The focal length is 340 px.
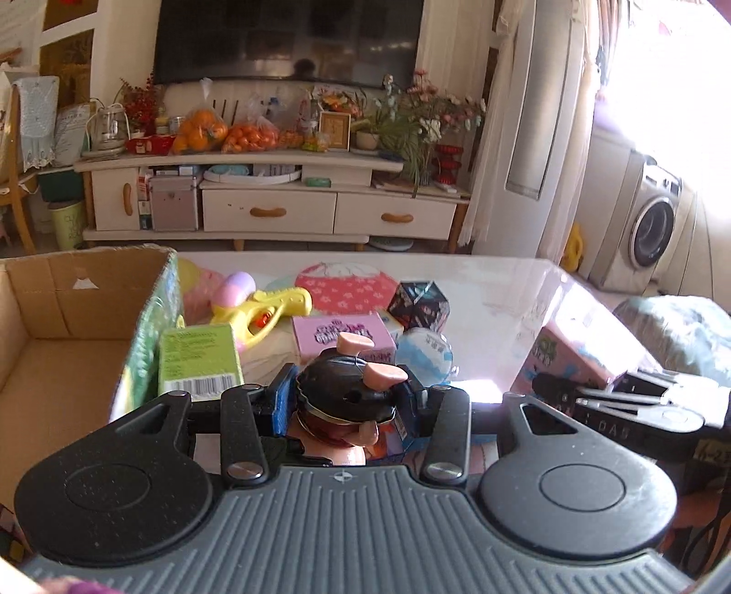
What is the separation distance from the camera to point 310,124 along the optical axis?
3.990 feet

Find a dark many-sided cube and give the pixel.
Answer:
[421, 302]

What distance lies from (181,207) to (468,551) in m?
1.352

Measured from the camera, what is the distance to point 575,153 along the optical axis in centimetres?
138.1

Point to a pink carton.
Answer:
(571,357)

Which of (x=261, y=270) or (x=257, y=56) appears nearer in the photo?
(x=261, y=270)

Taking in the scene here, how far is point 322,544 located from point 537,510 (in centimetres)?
3.9

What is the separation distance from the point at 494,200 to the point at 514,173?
18.8cm

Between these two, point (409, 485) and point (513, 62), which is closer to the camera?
point (409, 485)

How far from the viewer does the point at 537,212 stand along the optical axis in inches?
63.00

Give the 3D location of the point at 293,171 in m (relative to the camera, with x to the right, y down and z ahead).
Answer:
(-0.215, -0.525, 1.232)

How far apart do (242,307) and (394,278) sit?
0.651 feet

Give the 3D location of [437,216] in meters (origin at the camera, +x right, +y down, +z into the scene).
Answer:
(0.391, -0.401, 1.428)

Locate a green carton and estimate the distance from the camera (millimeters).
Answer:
[199,361], 176 millimeters

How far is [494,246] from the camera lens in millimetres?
1736

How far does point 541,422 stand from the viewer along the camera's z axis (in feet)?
0.259

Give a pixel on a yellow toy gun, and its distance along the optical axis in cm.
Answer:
(270, 313), 29.7 cm

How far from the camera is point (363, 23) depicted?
1.078 metres

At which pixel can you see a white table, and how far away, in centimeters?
[494,293], 41.4 centimeters

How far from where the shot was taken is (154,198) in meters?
1.102

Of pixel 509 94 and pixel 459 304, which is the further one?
pixel 509 94

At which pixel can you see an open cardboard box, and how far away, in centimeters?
[69, 320], 26.1 centimeters

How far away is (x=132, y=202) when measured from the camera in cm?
110.3
